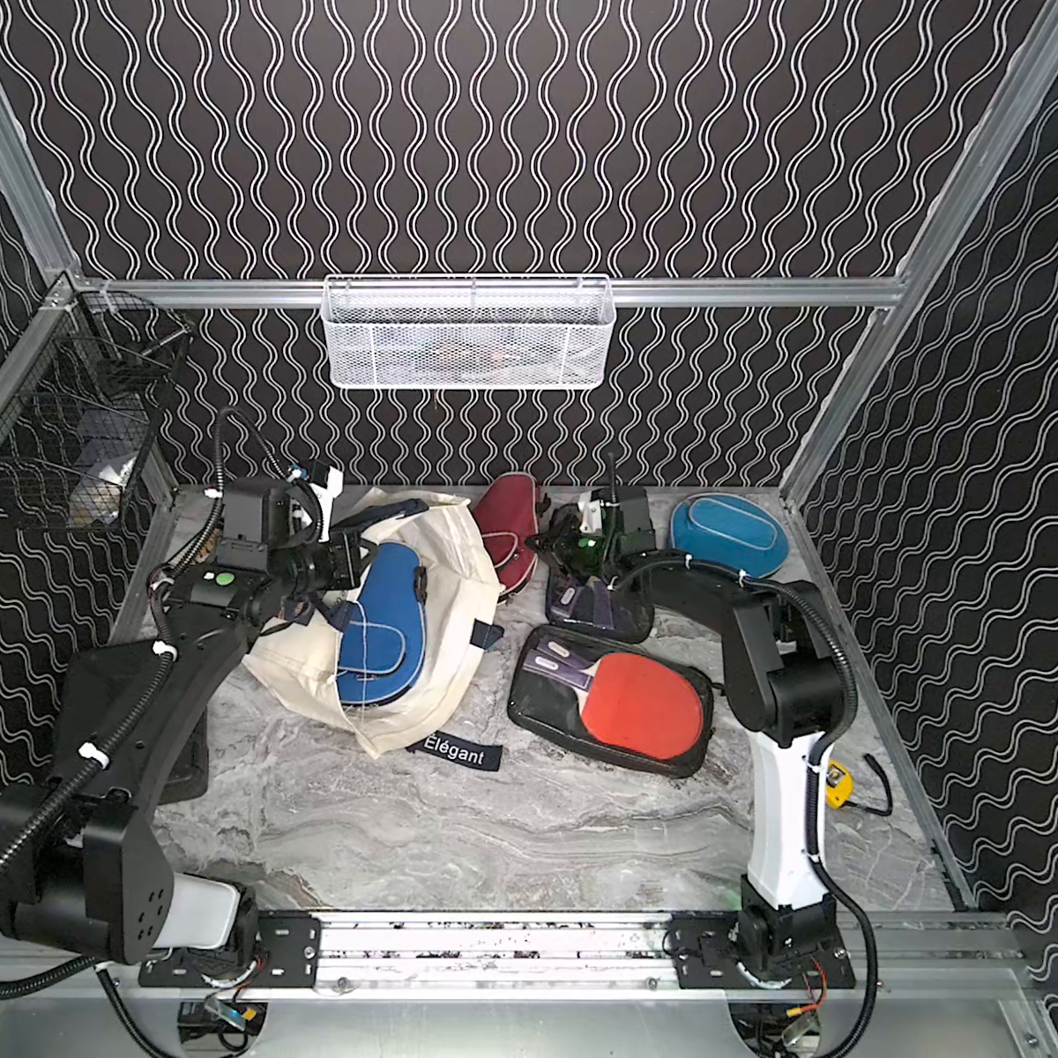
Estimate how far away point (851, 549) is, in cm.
109.0
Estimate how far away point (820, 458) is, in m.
1.174
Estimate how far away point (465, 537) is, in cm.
90.6
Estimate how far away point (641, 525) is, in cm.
85.2
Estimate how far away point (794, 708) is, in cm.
58.8
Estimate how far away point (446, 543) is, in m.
0.964
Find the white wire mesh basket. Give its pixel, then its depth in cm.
(465, 331), 129.8 cm
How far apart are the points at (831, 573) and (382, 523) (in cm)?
83.6
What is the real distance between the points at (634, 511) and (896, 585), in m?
0.457
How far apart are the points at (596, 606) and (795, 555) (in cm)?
38.5
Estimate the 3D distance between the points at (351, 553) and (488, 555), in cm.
23.7
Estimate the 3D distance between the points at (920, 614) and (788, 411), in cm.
40.0
